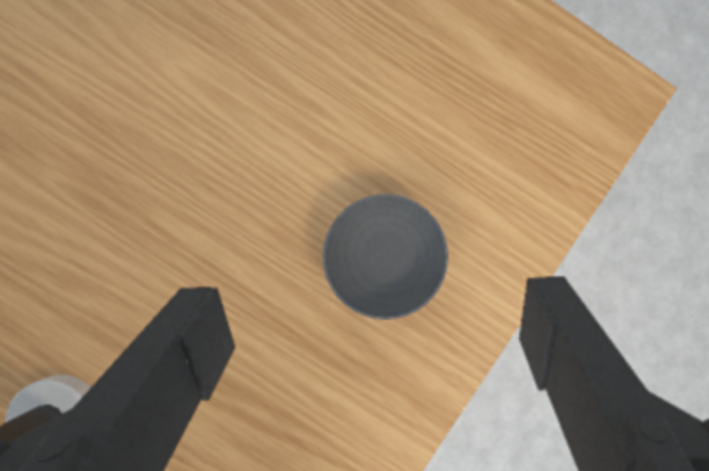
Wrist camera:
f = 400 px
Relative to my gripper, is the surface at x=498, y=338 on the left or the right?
right

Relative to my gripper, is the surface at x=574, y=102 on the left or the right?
right

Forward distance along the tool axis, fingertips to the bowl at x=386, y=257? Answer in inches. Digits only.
11.7

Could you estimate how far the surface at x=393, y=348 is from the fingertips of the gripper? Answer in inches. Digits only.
14.2

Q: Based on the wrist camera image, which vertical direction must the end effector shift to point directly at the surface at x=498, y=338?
down

